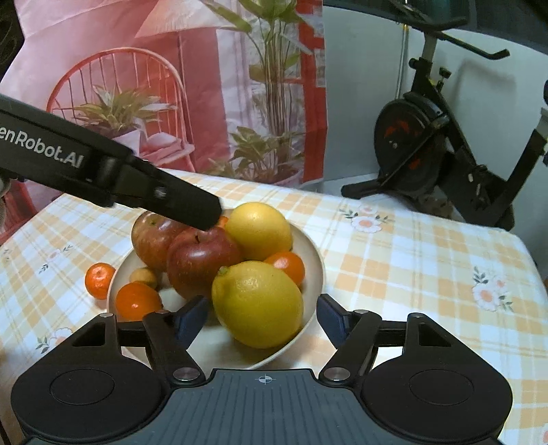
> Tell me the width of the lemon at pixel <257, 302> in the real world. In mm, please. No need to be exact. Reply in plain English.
roughly 56 mm
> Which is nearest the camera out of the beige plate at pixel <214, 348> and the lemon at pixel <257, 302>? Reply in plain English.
The lemon is nearer the lens.
